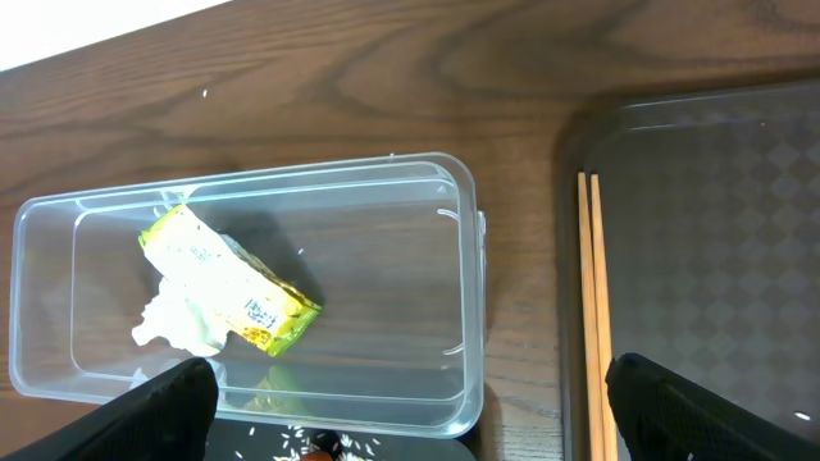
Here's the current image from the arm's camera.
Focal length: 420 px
Prompt: Please estimate how far the chopsticks lies ahead of the gripper tips along its pointing axis. [centimeters]
Response: 13.9 cm

Prompt: Moving forward 10 cm along where it's aimed, does the hand stay short of the yellow-green wrapper? Reply YES or NO.
Response: YES

Prompt: So is the yellow-green wrapper left of the fingers, or right of them?
Response: left

Prompt: Is the chopsticks left or right of the robot hand?
Response: right

